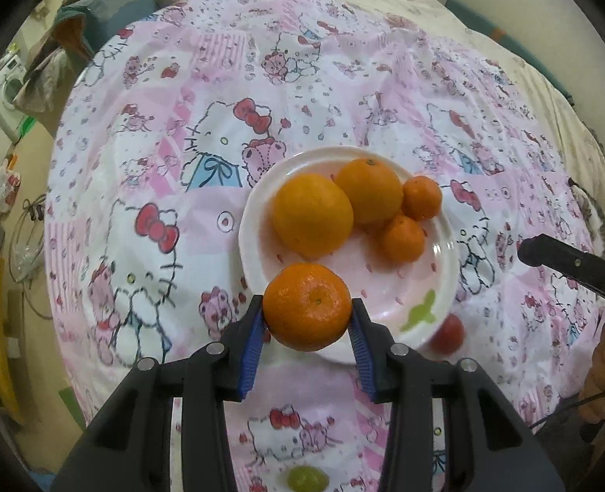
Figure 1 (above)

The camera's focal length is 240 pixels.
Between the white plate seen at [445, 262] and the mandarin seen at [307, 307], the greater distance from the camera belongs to the white plate.
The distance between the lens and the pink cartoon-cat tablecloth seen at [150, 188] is one hundred seventy-six millimetres.
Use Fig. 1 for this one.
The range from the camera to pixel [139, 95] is two hundred seven millimetres.
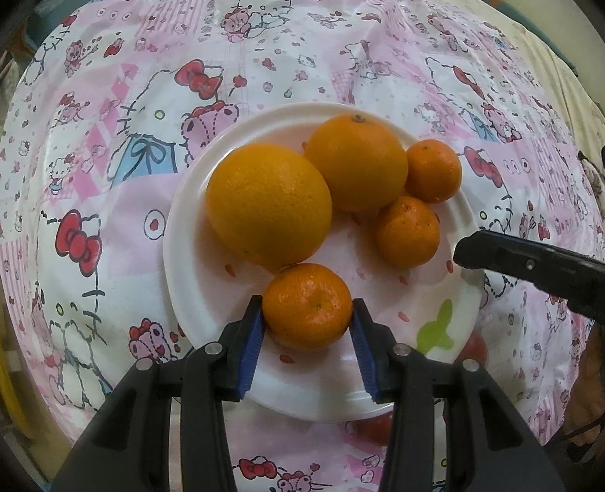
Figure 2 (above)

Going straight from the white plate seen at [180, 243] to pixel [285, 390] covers ninety millimetres.
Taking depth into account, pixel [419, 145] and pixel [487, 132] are one hundred fifty-six millimetres apart.
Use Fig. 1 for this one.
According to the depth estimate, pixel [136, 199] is one hundred sixty-six millimetres from the camera.
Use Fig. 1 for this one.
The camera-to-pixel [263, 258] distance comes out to one hundred seventy-nine millimetres.
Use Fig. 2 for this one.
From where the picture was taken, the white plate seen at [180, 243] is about one hundred twelve millimetres away.
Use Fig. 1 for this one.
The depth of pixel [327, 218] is one hundred sixty-one millimetres.
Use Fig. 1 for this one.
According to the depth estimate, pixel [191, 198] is one hundred eighty-six millimetres from the camera.
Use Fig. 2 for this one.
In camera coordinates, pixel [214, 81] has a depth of one hundred fifty-two millimetres.
